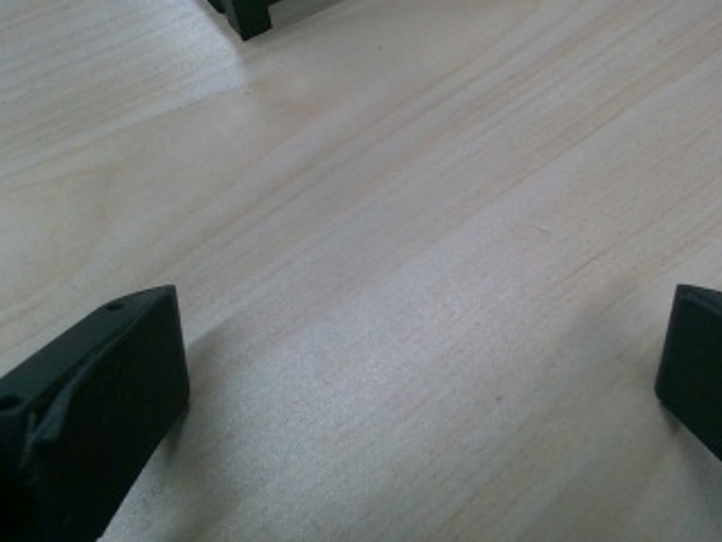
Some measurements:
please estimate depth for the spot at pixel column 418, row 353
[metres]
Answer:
0.103
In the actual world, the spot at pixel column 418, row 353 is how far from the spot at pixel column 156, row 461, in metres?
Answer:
0.055
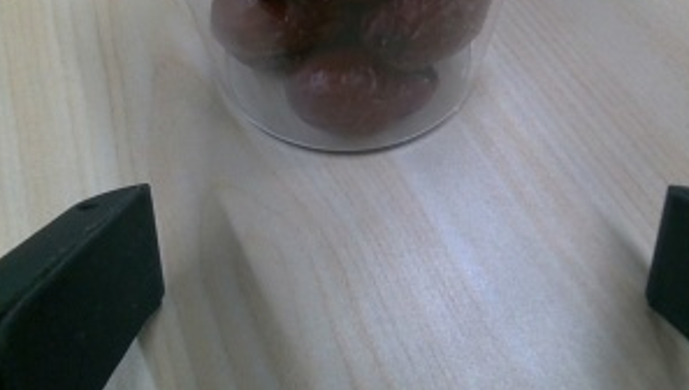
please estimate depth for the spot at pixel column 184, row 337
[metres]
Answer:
0.094
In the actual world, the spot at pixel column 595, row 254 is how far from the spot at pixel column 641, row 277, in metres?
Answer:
0.009
